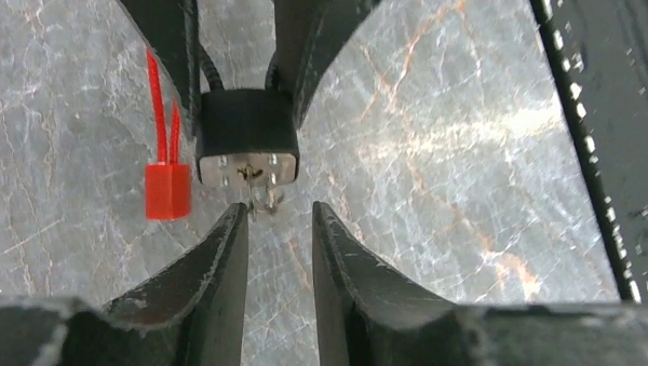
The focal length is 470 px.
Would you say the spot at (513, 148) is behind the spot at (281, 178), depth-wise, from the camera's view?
Yes.

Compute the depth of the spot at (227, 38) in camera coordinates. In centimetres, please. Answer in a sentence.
The estimated depth of the spot at (227, 38) from the camera is 29.8 cm.

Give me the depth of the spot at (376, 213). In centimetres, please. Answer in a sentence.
The spot at (376, 213) is at a depth of 27.9 cm.

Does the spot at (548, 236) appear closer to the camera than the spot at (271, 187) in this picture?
No.

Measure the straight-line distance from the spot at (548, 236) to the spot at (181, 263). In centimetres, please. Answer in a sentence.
The vector from the spot at (548, 236) to the spot at (181, 263) has a length of 23.7 cm.

